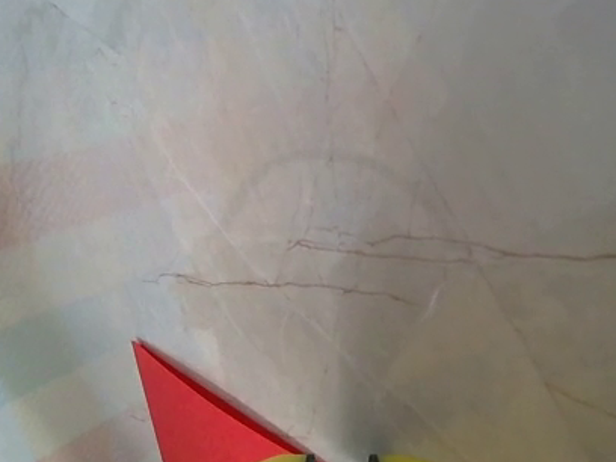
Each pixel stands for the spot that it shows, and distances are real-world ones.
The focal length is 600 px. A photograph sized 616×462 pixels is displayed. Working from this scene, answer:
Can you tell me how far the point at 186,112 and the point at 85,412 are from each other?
143 millimetres

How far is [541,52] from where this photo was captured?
0.053 metres

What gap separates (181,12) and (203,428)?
8.8 centimetres

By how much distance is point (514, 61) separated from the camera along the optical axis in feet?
0.182

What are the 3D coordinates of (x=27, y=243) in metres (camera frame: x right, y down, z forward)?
(-0.084, 0.004, 0.181)

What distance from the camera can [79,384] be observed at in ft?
0.639

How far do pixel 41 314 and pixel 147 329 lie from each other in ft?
0.250

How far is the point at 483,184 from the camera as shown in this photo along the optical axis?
0.062 m

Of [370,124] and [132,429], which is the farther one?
[132,429]

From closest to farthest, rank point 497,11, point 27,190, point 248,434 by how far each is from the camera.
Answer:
1. point 497,11
2. point 248,434
3. point 27,190

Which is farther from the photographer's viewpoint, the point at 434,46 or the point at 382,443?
the point at 382,443

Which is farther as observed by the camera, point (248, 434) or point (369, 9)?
point (248, 434)

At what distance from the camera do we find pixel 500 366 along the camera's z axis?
68 millimetres

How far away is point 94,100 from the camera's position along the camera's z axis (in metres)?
0.118

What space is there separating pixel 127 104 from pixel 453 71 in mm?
69

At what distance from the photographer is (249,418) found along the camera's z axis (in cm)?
11.7

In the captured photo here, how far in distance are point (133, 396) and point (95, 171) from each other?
0.066 meters

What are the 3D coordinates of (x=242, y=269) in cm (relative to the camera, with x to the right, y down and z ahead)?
(-1.1, 0.7, 10.1)

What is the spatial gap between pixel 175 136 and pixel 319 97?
0.117 ft

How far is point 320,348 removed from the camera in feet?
0.302

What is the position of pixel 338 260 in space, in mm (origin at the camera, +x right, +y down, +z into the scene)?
(4, 4, 82)

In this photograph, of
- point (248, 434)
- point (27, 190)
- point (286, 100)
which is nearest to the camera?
point (286, 100)

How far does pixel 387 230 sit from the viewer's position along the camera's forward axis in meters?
0.074
